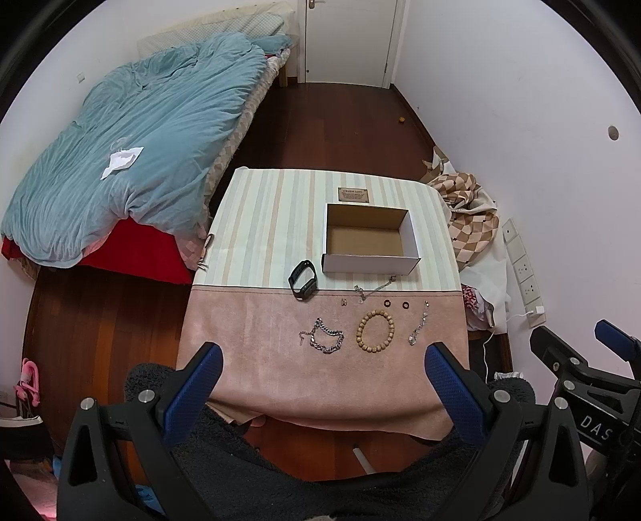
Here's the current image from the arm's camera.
The point at (x=203, y=81) appears at a camera distance of seventy-two centimetres.
Measured from the camera, the point at (x=383, y=220) is fifty-two centimetres away.
Relative to the camera, the point at (x=429, y=99) sits at a depth of one hundred thirty-two centimetres.
As the crow flies, the point at (x=469, y=414) to the point at (x=496, y=370) is one hundred five centimetres.
The camera is separated from the point at (x=386, y=342) by forty-three centimetres.
Looking at the point at (x=385, y=401) and the point at (x=496, y=370), the camera sits closer to the point at (x=385, y=401).
